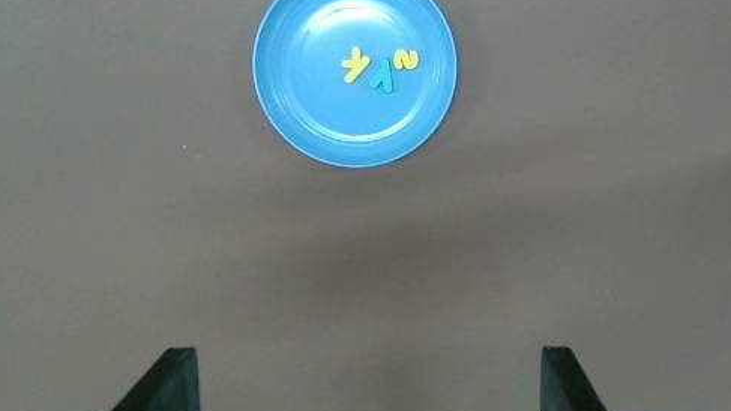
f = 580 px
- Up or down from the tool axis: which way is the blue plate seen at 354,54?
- up
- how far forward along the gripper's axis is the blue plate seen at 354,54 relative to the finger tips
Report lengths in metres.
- approx. 0.427 metres
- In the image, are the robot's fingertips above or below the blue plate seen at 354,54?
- below
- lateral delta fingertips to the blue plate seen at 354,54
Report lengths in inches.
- left by 1.7 inches
